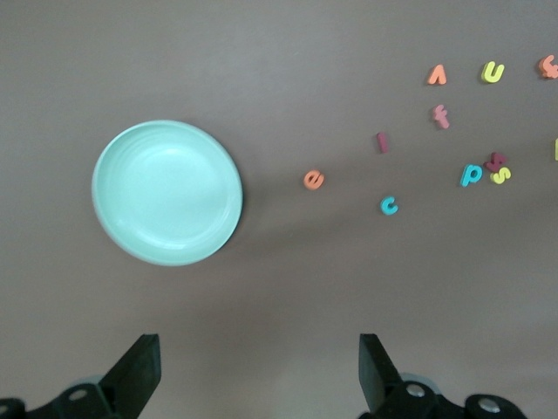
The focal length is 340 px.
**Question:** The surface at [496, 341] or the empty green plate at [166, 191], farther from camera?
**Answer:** the surface at [496, 341]

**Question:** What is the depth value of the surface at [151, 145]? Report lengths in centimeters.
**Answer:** 44.8 centimeters

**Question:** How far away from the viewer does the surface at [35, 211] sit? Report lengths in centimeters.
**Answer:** 47.4 centimeters

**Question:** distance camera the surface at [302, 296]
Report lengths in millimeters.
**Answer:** 527 millimeters

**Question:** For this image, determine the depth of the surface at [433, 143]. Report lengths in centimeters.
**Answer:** 47.4 centimeters

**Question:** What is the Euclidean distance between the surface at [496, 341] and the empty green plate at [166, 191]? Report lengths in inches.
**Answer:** 23.1 inches

